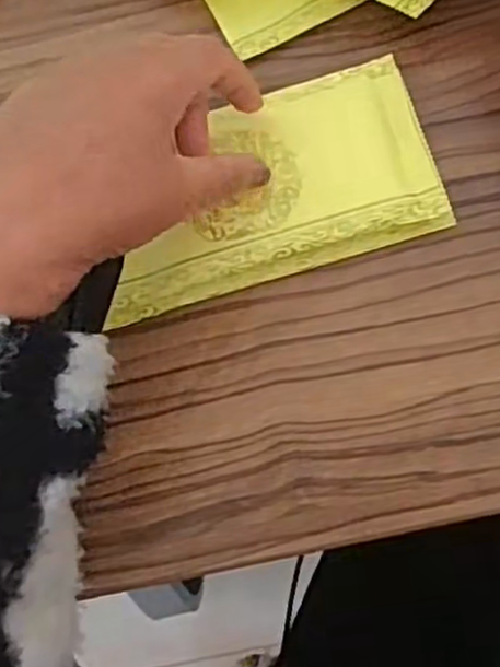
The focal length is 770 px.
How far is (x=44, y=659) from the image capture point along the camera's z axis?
303 millimetres

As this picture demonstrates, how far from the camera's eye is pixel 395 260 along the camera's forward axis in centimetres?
35.8

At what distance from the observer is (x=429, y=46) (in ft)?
1.25

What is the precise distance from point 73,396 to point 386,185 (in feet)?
0.55

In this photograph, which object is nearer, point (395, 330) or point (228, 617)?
point (395, 330)

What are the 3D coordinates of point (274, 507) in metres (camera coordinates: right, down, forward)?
(0.011, 0.074, 0.341)

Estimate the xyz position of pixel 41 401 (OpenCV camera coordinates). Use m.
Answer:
(-0.072, 0.023, 0.277)

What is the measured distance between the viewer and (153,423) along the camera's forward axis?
0.35 meters

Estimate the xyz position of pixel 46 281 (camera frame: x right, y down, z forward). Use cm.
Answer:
(-6.9, -1.8, 26.8)

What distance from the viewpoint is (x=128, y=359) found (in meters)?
0.36

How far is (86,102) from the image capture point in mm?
278

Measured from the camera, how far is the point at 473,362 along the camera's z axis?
0.34 metres

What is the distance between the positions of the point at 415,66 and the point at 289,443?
0.662ft

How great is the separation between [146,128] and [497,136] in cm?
18.6

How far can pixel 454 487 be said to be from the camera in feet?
1.08

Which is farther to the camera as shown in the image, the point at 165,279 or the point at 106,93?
the point at 165,279

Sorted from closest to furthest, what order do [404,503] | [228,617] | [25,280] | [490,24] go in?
[25,280] → [404,503] → [490,24] → [228,617]

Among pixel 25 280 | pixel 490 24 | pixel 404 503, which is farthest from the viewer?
pixel 490 24

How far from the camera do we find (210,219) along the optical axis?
1.171 feet

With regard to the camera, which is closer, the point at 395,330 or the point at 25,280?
the point at 25,280

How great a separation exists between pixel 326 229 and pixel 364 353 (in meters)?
0.06

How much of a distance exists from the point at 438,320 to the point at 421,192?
0.06m

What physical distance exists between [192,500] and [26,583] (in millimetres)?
77
